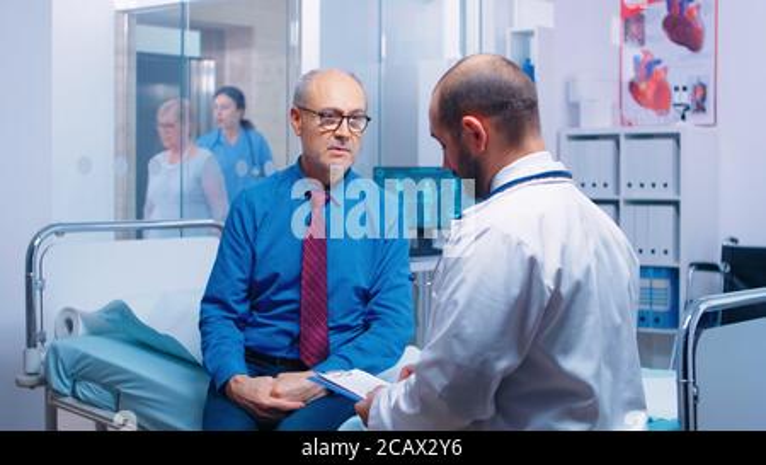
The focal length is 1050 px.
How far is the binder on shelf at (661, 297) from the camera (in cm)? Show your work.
Endpoints: (660, 266), (658, 329)
True span ≈ 31.5 cm
Apparent span = √((660 - 658)² + (329 - 266)²) = 63 px
Distance = focal length · true span / apparent span = 1050 · 31.5 / 63 = 525.0 cm
